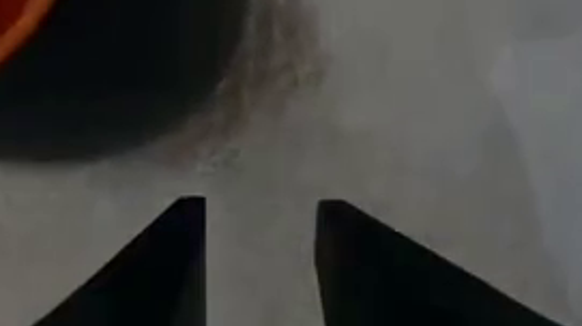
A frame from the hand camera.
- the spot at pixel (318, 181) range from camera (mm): 210
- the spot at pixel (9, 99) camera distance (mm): 125
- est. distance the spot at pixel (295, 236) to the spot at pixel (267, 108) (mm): 40
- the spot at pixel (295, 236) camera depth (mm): 211
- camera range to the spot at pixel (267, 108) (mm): 215
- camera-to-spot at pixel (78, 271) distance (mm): 224
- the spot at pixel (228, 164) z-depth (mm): 216
